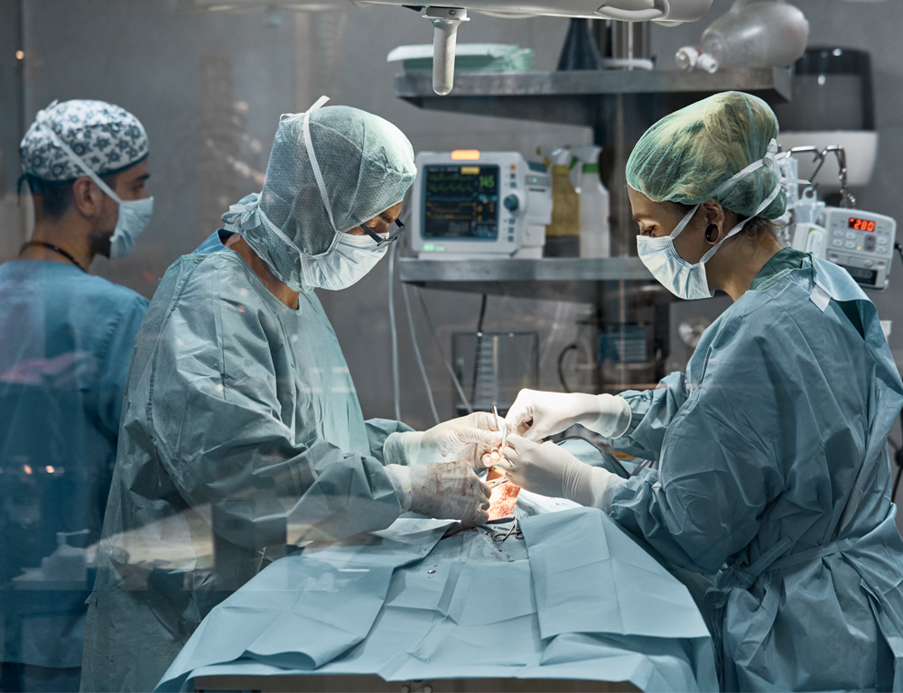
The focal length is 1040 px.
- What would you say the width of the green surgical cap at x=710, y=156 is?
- 0.23 m
